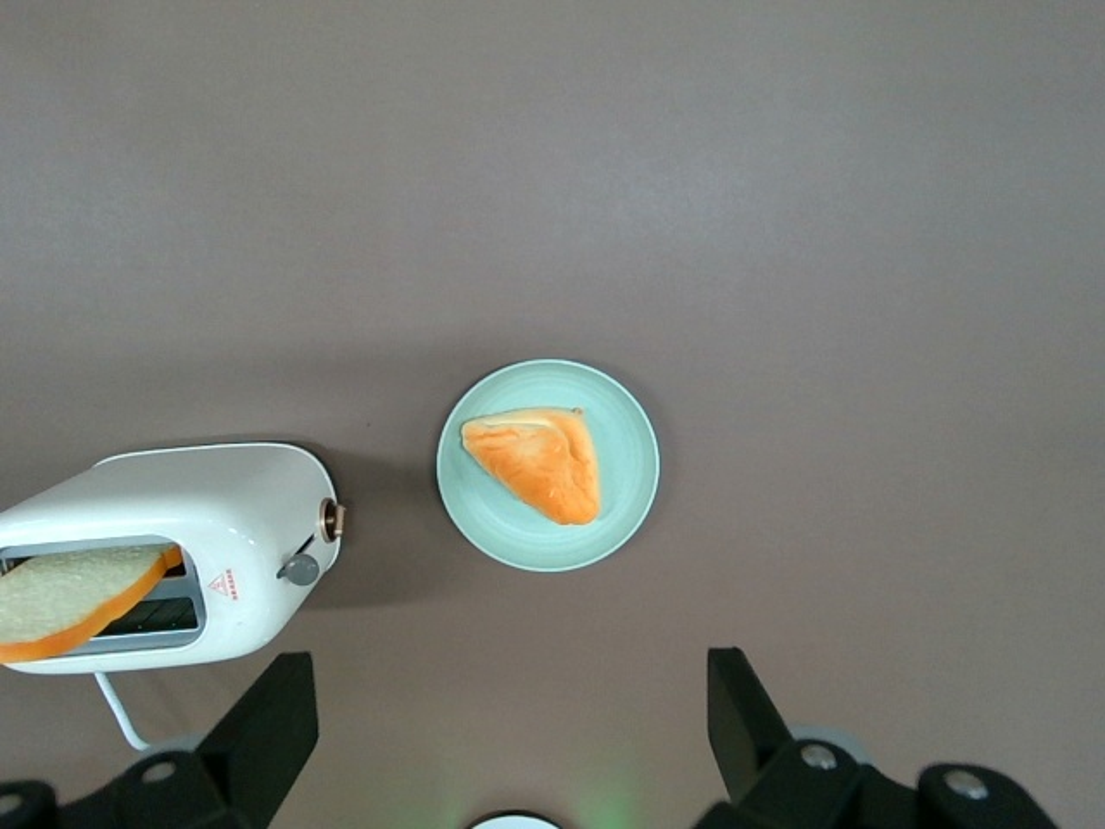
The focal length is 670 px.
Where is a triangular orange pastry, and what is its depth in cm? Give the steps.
Location: (536, 449)
Opposite edges: (486, 470), (598, 464)
Size in the image = √((598 - 486)² + (470 - 464)²) = 112 px
True size ≈ 10.2 cm
Depth = focal length × true size / size in the image = 670 × 10.2 / 112 = 61.0 cm
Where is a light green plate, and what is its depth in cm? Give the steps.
Location: (492, 518)
Opposite edges: (437, 465), (658, 465)
Size in the image = 658 - 437 = 221 px
True size ≈ 20.6 cm
Depth = focal length × true size / size in the image = 670 × 20.6 / 221 = 62.5 cm
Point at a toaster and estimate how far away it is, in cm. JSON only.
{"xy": [251, 513], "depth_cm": 48.4}
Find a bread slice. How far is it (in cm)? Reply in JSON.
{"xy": [59, 596], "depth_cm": 44.1}
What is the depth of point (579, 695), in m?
0.689
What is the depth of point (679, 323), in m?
0.605
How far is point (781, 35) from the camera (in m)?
0.550
